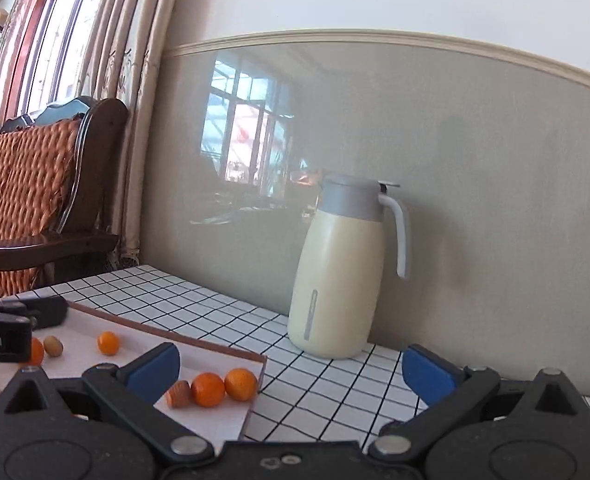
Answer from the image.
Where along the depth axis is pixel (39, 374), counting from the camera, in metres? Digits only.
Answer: 0.069
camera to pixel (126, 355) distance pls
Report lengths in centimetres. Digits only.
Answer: 40.4
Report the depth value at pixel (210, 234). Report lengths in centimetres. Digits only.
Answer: 75.7
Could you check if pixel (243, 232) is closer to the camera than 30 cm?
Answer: no
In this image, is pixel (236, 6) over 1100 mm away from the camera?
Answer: no
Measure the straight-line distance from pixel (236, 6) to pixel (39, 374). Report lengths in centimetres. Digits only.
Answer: 89.3
